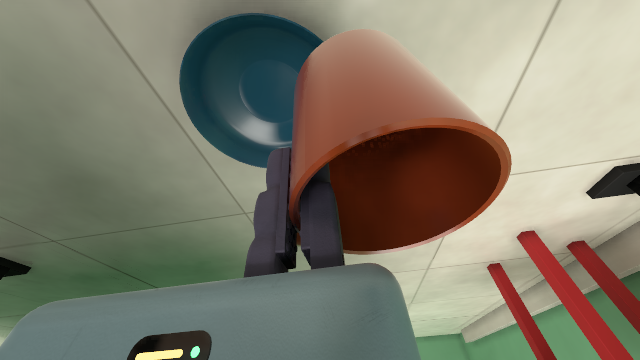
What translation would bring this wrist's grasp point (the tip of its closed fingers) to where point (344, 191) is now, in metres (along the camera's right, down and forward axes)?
(0.024, 0.019, 0.020)

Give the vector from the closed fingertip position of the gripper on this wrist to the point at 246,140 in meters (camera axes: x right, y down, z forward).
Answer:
(-0.103, -0.048, 0.230)

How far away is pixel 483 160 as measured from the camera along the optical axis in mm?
86

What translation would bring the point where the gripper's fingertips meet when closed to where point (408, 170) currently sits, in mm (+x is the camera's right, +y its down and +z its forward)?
(61, 6, 17)

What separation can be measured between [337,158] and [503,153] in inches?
3.87

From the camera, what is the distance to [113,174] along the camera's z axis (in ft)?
1.359

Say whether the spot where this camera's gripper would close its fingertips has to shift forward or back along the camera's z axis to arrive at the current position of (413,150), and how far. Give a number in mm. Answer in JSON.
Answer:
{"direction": "forward", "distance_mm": 19}

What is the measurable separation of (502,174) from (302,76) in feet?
0.318

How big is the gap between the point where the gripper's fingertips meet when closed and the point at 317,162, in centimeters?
5.3

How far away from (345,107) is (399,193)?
0.077m

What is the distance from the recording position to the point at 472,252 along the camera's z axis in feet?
2.492

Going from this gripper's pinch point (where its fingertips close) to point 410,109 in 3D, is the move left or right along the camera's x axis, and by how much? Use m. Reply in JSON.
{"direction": "right", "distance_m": 0.033}

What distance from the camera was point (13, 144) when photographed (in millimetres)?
356

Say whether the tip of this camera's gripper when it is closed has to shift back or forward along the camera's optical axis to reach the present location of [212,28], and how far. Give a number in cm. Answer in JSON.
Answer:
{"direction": "forward", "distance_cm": 9.8}

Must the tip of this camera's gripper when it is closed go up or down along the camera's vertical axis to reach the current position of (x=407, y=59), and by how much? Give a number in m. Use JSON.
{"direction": "up", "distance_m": 0.036}

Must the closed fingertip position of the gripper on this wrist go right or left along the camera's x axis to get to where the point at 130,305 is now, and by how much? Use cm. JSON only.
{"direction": "left", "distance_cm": 4.0}

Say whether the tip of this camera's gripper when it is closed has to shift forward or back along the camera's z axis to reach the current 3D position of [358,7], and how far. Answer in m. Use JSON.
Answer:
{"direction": "forward", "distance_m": 0.133}

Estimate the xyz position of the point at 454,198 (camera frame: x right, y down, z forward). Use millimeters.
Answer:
(62, 9, 106)

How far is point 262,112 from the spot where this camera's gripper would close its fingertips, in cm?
24.0

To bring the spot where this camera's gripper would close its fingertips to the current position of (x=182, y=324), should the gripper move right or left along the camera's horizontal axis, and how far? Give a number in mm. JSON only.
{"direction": "left", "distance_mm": 23}
